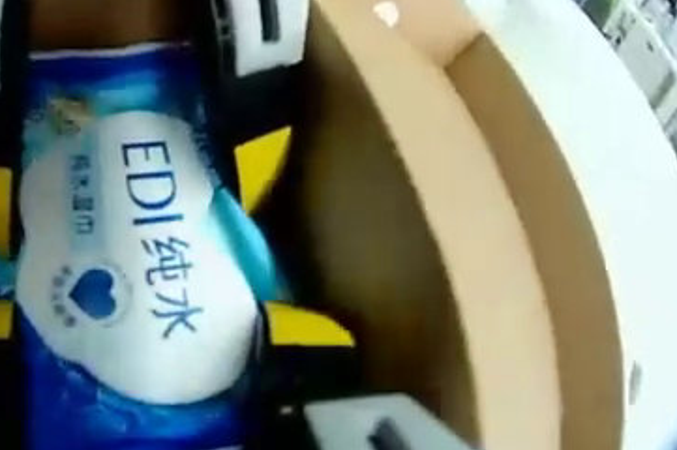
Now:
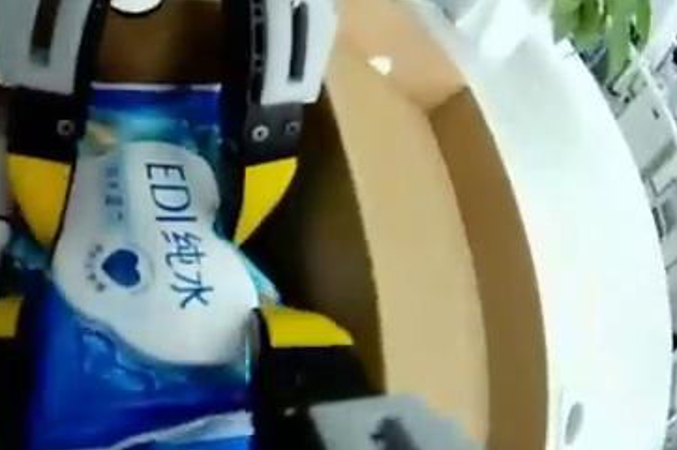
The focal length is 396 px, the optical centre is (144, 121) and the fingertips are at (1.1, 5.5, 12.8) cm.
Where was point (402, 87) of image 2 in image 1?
[413, 38]
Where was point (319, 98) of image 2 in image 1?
[305, 57]
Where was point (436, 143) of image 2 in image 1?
[460, 98]
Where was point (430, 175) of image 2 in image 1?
[463, 132]
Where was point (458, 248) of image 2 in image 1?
[509, 212]
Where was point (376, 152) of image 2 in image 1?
[405, 108]
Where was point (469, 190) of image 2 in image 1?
[506, 145]
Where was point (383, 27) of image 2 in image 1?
out of view
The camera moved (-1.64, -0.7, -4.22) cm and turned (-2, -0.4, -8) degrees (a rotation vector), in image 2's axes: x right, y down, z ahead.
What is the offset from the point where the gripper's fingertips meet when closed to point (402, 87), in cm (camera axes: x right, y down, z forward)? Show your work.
In image 1: (413, 38)
Lens distortion: too large to triangulate
Depth by eye ≈ 21.4 cm
Right of the camera ≈ 16.5 cm
Down from the camera ≈ -2.2 cm
Offset = (right, down, depth) - fingertips = (16.5, -2.2, 21.4) - (1.1, 5.5, 12.8) = (15.4, -7.7, 8.6) cm
Between the fingers? no
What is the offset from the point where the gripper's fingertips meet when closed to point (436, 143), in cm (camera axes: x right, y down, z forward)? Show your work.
In image 1: (460, 98)
Lens distortion: too large to triangulate
Depth by eye ≈ 21.5 cm
Right of the camera ≈ 19.8 cm
Down from the camera ≈ 1.4 cm
Offset = (right, down, depth) - fingertips = (19.8, 1.4, 21.5) - (1.1, 5.5, 12.8) = (18.7, -4.1, 8.7) cm
Between the fingers? no
